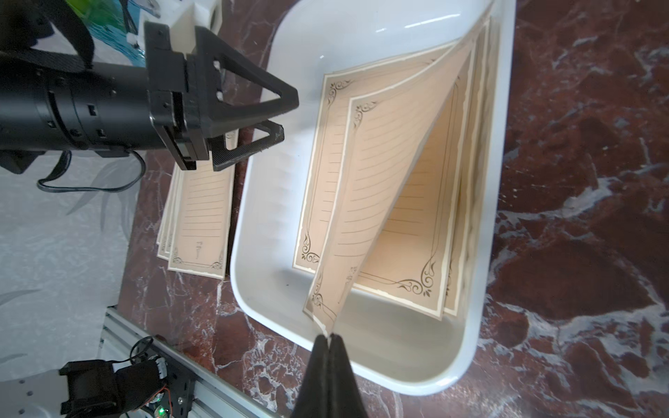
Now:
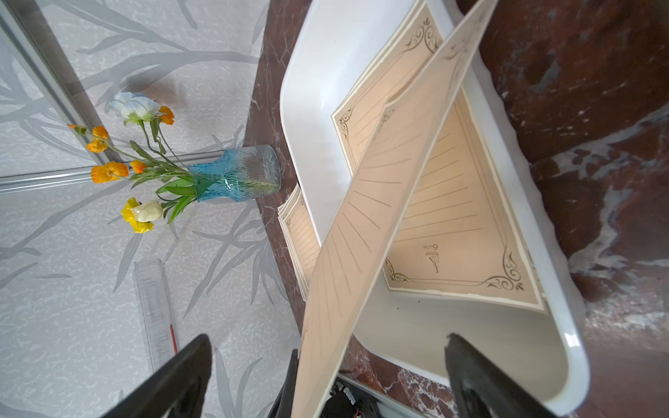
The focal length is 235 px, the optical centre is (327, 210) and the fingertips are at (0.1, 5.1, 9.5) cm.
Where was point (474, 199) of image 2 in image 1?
[424, 209]
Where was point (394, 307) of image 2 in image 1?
[283, 282]
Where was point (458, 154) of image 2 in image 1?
[430, 167]
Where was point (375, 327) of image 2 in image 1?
[255, 293]
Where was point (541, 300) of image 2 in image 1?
[440, 309]
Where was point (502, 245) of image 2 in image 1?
[430, 254]
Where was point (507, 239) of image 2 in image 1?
[436, 251]
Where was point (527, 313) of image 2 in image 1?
[423, 317]
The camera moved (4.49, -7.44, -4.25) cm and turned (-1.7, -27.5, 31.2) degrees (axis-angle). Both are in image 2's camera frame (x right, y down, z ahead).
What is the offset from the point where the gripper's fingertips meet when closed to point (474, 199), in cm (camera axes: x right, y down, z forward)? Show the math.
In image 1: (424, 209)
Lens distortion: small
With the camera's turn undone = (424, 209) rotated by (1.7, 27.5, -31.2) degrees = (573, 91)
Parallax in y = 91 - 199 = -108 px
Pixels from centre = 91 - 210 = -119 px
Depth = (focal length × move down - pixels from centre × move ahead) / parallax = (235 × (-7.44) - (-119) × (-4.25)) / (-108) = (-1748.4 - 505.75) / (-108) = -2254.15 / (-108) = 20.9 cm
Right of the camera = (x - centre x) × depth / focal length = (474 - 327) × 20.9 / 235 = 13.1 cm
Down from the camera = (y - centre y) × depth / focal length = (199 - 210) × 20.9 / 235 = -1.0 cm
Offset = (right, down, depth) - fingertips = (13.1, -1.0, 20.9) - (0.1, 5.1, 9.5) = (13.0, -6.1, 11.4) cm
Between the fingers? no
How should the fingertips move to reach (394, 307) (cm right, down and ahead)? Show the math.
In image 1: (283, 282)
Lens distortion: small
With the camera's turn undone = (283, 282) rotated by (1.7, 27.5, -31.2) degrees = (438, 260)
Parallax in y = 260 - 307 = -47 px
Pixels from centre = 260 - 210 = 50 px
Depth = (focal length × move down - pixels from centre × move ahead) / parallax = (235 × (-7.44) - 50 × (-4.25)) / (-47) = (-1748.4 - (-212.5)) / (-47) = -1535.9 / (-47) = 32.7 cm
Right of the camera ≈ 9.4 cm
Down from the camera ≈ 12.6 cm
Offset = (right, down, depth) - fingertips = (9.4, 12.6, 32.7) - (0.1, 5.1, 9.5) = (9.3, 7.5, 23.2) cm
Between the fingers? no
